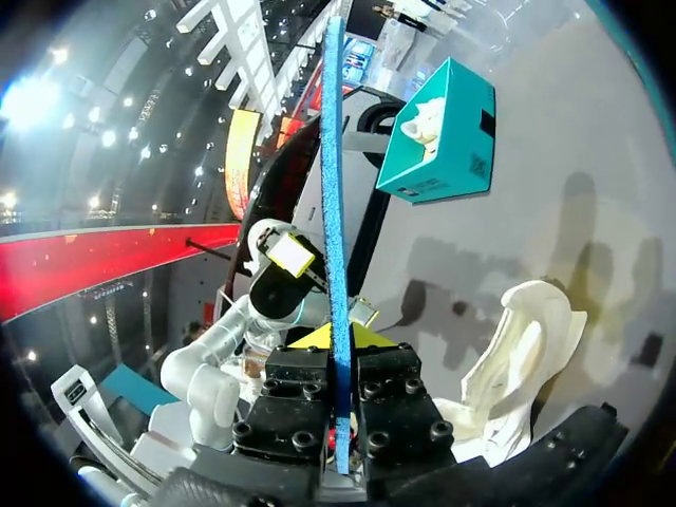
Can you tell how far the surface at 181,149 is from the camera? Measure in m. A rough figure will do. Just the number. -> 4.2
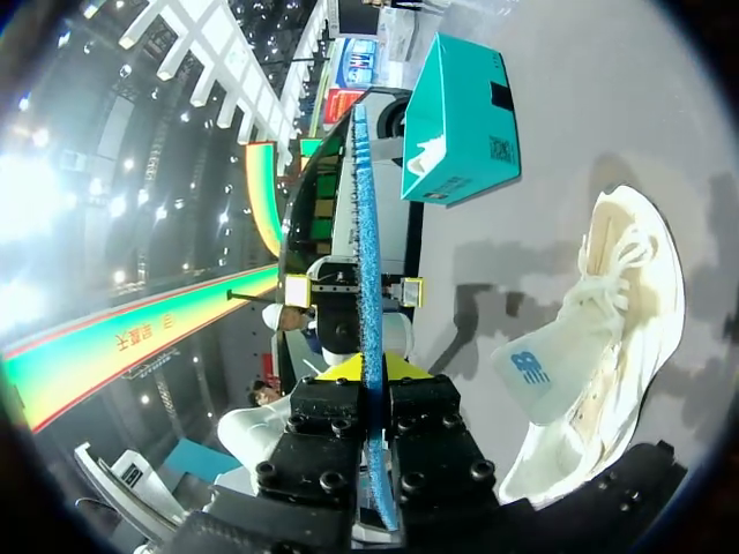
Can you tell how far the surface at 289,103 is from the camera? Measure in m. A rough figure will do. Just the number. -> 6.0
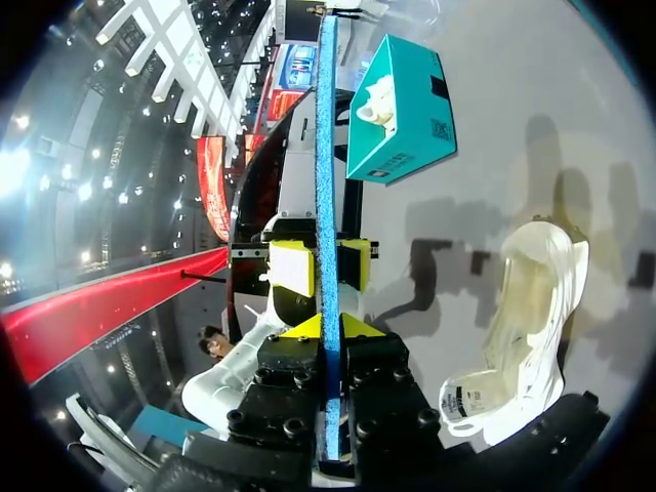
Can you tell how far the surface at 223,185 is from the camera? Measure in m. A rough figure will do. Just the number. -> 5.6
